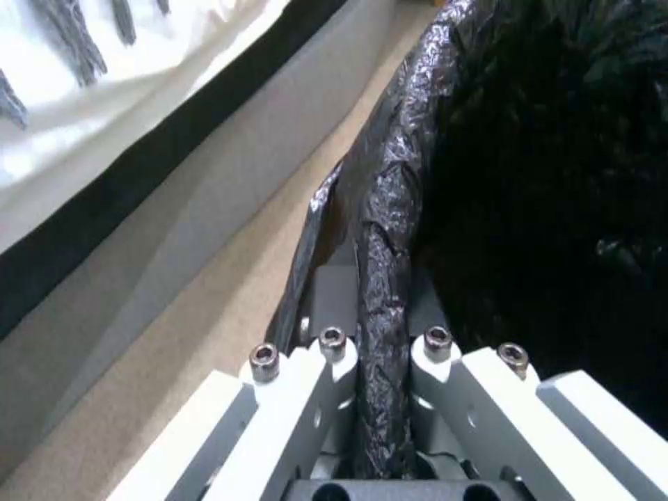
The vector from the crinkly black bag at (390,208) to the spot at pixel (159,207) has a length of 21 inches.
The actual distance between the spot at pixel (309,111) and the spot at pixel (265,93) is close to 6 inches.
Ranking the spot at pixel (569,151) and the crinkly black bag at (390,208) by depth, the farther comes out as the spot at pixel (569,151).
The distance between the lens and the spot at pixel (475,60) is 5 inches.
